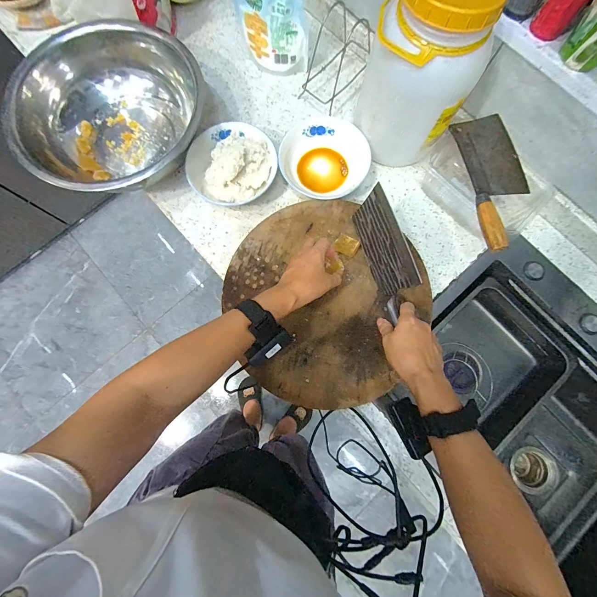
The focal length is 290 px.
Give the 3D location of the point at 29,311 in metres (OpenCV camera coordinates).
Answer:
(-1.227, 0.060, 1.345)

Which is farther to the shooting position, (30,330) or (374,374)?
(30,330)

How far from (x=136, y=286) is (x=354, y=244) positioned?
1215 millimetres

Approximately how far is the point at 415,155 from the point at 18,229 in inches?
64.74

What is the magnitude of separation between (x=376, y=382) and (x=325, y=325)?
0.13 metres

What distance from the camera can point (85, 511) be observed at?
0.722 feet

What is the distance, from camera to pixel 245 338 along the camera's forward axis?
1.214ft

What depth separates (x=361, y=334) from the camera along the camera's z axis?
509mm

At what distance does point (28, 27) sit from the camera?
2.330 feet

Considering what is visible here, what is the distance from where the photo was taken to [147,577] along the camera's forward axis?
19.5 centimetres

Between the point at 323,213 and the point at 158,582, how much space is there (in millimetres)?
521

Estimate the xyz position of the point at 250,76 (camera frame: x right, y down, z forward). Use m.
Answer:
(-0.111, -0.509, 0.678)

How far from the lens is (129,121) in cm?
64.1

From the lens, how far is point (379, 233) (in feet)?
1.47

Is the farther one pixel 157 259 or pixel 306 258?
pixel 157 259

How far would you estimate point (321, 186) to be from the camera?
0.62m

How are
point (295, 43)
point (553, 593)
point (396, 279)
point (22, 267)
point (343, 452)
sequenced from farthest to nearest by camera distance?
point (22, 267) > point (343, 452) > point (295, 43) > point (396, 279) > point (553, 593)

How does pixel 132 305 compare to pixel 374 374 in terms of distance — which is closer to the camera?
pixel 374 374

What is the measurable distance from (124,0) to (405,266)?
2.380ft

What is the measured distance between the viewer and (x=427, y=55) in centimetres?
41.1

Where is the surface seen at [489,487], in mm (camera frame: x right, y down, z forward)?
(189, 187, 291)

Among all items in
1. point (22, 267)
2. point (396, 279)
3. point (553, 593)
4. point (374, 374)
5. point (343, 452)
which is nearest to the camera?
point (553, 593)

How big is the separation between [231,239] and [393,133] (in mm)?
364
